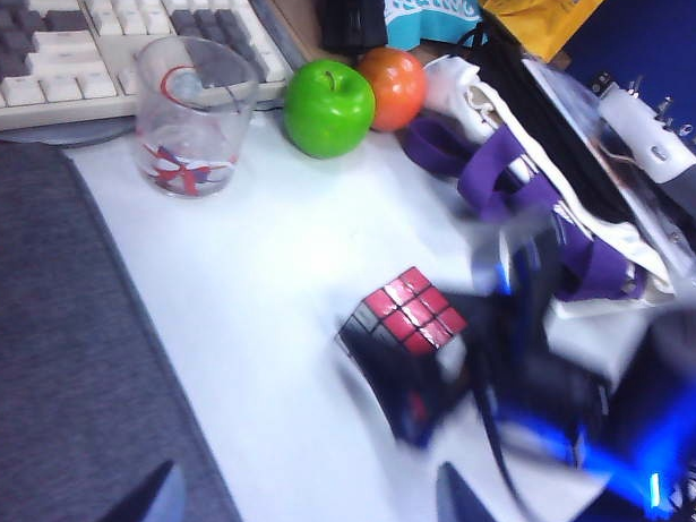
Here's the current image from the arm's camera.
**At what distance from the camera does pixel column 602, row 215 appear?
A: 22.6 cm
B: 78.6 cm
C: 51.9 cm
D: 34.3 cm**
C

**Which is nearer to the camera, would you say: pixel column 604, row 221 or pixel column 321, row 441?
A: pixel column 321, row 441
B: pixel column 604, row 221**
A

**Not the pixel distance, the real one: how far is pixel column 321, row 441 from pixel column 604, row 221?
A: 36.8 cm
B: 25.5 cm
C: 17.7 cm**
A

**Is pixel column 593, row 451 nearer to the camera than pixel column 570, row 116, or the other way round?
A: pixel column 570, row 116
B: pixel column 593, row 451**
B

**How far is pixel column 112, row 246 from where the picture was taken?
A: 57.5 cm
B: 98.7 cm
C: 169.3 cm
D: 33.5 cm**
D

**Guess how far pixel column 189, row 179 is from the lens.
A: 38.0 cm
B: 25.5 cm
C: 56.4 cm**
A

